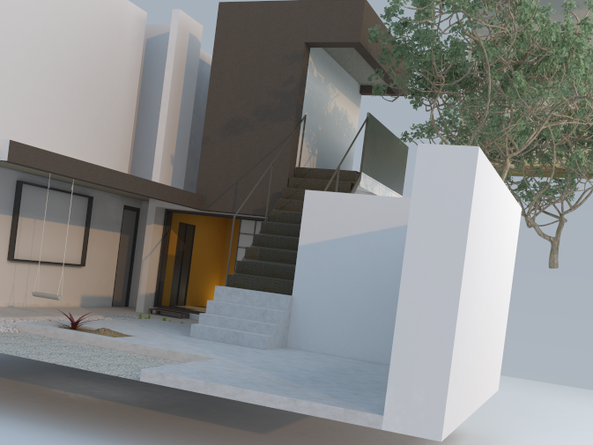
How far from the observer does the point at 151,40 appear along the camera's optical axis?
1608 centimetres

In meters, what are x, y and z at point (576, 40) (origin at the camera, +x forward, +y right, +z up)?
(11.56, 3.99, 2.59)

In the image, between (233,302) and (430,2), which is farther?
(233,302)

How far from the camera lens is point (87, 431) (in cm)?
753

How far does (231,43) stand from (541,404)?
8.54 metres

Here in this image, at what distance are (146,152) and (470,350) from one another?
403 inches

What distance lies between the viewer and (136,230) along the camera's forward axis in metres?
15.7

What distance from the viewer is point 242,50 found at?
1405 cm

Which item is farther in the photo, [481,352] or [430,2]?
[430,2]

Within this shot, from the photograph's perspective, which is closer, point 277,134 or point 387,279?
point 387,279

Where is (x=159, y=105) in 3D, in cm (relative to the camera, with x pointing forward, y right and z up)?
(1586, -279, 237)

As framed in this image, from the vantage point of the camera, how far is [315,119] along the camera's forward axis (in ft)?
47.6

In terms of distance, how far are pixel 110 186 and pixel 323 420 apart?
459 centimetres

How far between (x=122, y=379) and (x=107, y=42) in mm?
6524

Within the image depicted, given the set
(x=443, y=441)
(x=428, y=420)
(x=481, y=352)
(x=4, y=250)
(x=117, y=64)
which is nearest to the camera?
(x=428, y=420)

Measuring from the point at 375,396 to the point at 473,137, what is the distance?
18.5ft

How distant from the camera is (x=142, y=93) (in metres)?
16.0

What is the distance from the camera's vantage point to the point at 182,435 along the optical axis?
7.90 metres

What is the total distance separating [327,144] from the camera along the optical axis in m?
15.3

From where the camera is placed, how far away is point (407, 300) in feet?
20.9

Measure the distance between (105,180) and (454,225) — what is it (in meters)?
6.36

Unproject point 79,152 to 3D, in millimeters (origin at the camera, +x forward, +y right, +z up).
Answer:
(13714, -3841, 1250)

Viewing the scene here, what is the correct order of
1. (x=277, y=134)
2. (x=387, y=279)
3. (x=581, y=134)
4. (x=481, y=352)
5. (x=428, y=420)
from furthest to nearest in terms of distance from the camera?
1. (x=581, y=134)
2. (x=277, y=134)
3. (x=387, y=279)
4. (x=481, y=352)
5. (x=428, y=420)
